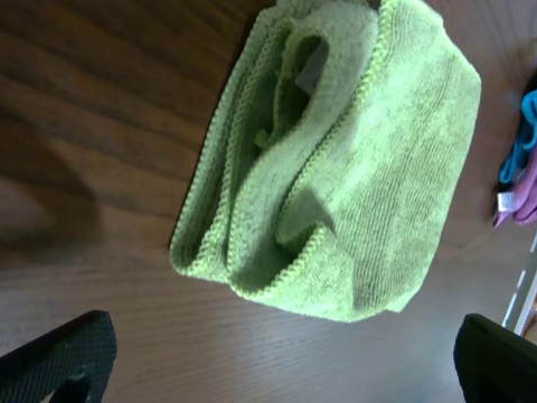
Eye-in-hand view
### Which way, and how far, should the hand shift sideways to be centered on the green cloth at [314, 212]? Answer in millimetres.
15 mm to the right

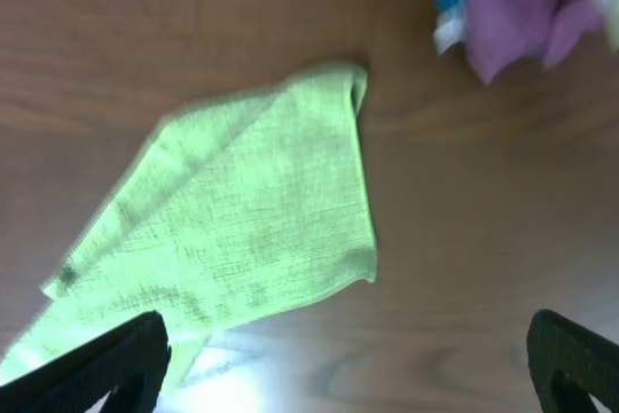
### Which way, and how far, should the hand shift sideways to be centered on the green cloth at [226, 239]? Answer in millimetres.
95 mm to the left

